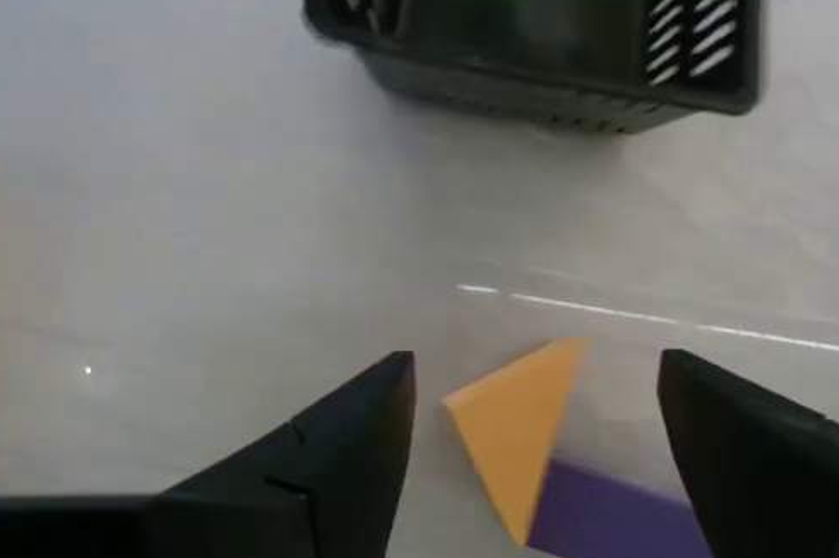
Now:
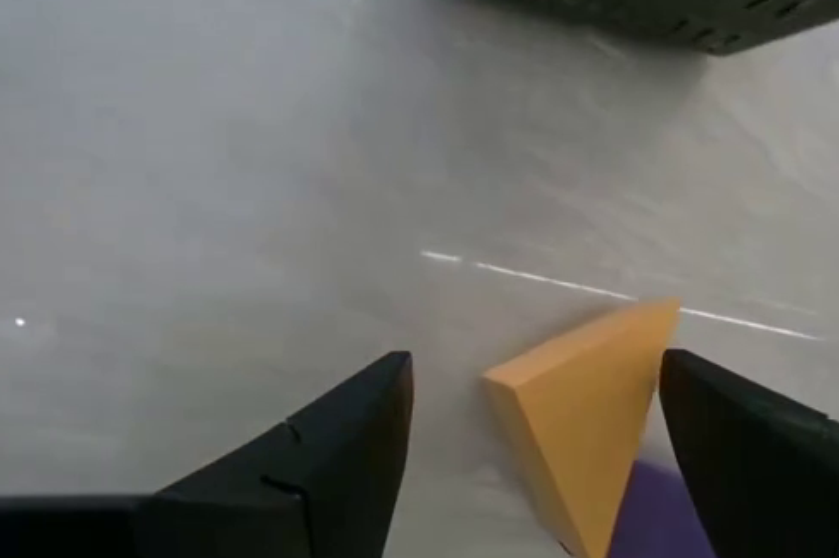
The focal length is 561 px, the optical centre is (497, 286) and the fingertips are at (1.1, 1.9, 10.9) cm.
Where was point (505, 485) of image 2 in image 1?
[461, 483]
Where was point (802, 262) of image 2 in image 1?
[714, 295]
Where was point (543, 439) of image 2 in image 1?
[476, 450]
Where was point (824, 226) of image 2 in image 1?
[733, 265]
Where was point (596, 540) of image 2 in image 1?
[516, 522]
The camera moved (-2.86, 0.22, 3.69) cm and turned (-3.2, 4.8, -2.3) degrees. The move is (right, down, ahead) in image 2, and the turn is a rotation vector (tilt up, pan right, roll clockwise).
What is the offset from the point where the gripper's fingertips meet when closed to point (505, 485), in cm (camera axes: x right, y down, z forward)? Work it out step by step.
In image 1: (461, 483)
Lens distortion: small
Corrected for the turn = (461, 483) rotated by (3.2, -4.8, 2.3) degrees = (407, 448)
Shift in x = 407 - 505 = -98 px
Pixels from centre = 407 - 497 = -90 px
Depth = (focal length * move right - pixels from centre * move ahead) / shift = (561 * (-2.86) - (-90) * 3.69) / (-98) = (-1604.46 - (-332.1)) / (-98) = -1272.36 / (-98) = 13.0 cm
Right of the camera = (x - centre x) * depth / focal length = (505 - 497) * 13.0 / 561 = 0.2 cm
Down from the camera = (y - centre y) * depth / focal length = (485 - 286) * 13.0 / 561 = 4.6 cm
From the fingertips = (right, down, depth) - fingertips = (0.2, 4.6, 13.0) - (1.1, 1.9, 10.9) = (-0.9, 2.7, 2.1) cm
Between the fingers? no
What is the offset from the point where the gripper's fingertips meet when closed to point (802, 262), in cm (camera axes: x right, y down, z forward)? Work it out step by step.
In image 1: (714, 295)
Lens distortion: small
Corrected for the turn = (714, 295) rotated by (3.2, -4.8, 2.3) degrees = (662, 271)
Shift in x = 662 - 802 = -140 px
Pixels from centre = 662 - 497 = 165 px
Depth = (focal length * move right - pixels from centre * move ahead) / shift = (561 * (-2.86) - 165 * 3.69) / (-140) = (-1604.46 - 608.85) / (-140) = -2213.31 / (-140) = 15.8 cm
Right of the camera = (x - centre x) * depth / focal length = (802 - 497) * 15.8 / 561 = 8.6 cm
Down from the camera = (y - centre y) * depth / focal length = (262 - 286) * 15.8 / 561 = -0.7 cm
From the fingertips = (right, down, depth) - fingertips = (8.6, -0.7, 15.8) - (1.1, 1.9, 10.9) = (7.5, -2.6, 4.9) cm
Between the fingers? no
